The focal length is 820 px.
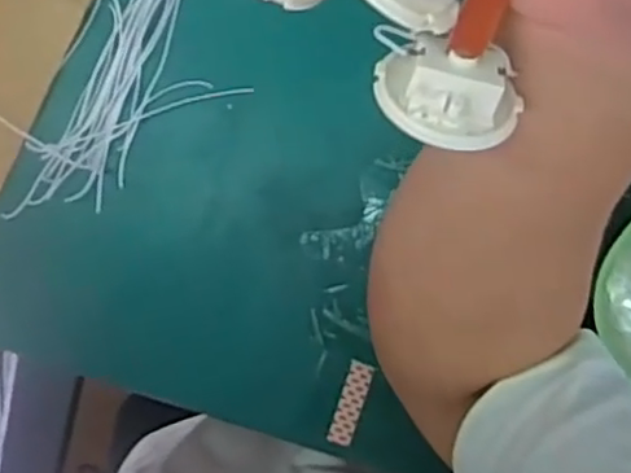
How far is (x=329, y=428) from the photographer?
1.441 ft

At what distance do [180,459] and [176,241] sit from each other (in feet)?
0.466

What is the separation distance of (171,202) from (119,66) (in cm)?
7.7

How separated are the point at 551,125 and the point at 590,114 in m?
0.013

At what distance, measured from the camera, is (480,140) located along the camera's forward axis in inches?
8.08

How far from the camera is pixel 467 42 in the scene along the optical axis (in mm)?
200

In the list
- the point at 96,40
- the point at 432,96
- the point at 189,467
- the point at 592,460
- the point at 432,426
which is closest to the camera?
the point at 432,96

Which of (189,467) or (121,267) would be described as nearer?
(121,267)

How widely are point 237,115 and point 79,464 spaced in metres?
0.412

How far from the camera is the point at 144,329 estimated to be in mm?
451

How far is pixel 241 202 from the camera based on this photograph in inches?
17.26

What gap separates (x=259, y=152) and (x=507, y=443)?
197mm

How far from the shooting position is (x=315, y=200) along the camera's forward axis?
43.0 centimetres

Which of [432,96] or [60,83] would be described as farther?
[60,83]

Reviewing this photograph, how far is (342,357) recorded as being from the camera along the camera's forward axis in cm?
43.6

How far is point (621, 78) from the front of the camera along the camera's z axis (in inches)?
7.54

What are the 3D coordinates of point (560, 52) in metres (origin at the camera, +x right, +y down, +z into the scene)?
(0.060, -0.045, 0.198)

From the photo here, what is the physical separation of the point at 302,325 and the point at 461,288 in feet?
0.505

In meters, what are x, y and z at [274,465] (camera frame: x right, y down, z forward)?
(-0.026, 0.145, 0.519)

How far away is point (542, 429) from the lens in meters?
0.324

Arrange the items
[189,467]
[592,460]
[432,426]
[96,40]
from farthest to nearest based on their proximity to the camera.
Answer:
[189,467] > [96,40] > [432,426] > [592,460]

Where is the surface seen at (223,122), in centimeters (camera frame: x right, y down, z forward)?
(-4.9, -6.1, 43.4)

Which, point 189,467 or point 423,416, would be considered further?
point 189,467
